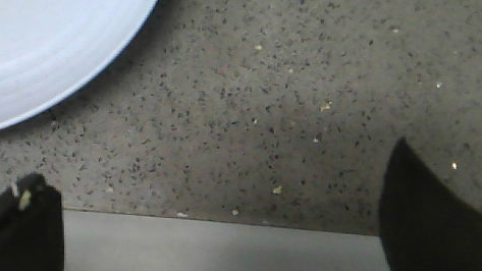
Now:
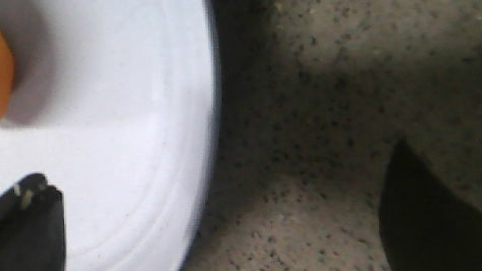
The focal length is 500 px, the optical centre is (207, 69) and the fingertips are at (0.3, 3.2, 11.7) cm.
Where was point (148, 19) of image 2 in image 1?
out of view
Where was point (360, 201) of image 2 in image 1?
[223, 56]
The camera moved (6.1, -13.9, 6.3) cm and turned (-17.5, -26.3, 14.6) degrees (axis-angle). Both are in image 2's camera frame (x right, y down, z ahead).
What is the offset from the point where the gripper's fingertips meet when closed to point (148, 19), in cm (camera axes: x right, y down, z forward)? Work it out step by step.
Match in image 1: out of view, so can't triangulate
Depth by eye ≈ 18.3 cm
Right of the camera = (x - centre x) * depth / focal length = (148 - 207) * 18.3 / 500 = -2.2 cm
Down from the camera = (y - centre y) * depth / focal length = (19 - 69) * 18.3 / 500 = -1.8 cm
Offset = (right, down, depth) - fingertips = (-2.2, -1.8, 18.3) - (0.3, 3.2, 11.7) = (-2.5, -5.0, 6.6) cm
Would the fingertips close on that exact spot? no
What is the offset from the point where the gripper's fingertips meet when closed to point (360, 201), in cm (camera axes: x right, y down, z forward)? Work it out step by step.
Match in image 1: (223, 56)
Lens distortion: small
Corrected for the turn = (223, 56) rotated by (17.5, 26.3, -14.6) degrees = (455, -155)
Disparity in y = -155 - 201 = -356 px
Pixels from centre = -155 - 69 = -224 px
Depth = (focal length * move down - pixels from centre * move ahead) / disparity = (500 * (-13.9) - (-224) * 6.3) / (-356) = (-6950 - (-1411.2)) / (-356) = -5538.8 / (-356) = 15.6 cm
Right of the camera = (x - centre x) * depth / focal length = (360 - 207) * 15.6 / 500 = 4.8 cm
Down from the camera = (y - centre y) * depth / focal length = (201 - 69) * 15.6 / 500 = 4.1 cm
Offset = (right, down, depth) - fingertips = (4.8, 4.1, 15.6) - (0.3, 3.2, 11.7) = (4.5, 0.9, 3.9) cm
Would the fingertips close on that exact spot? no
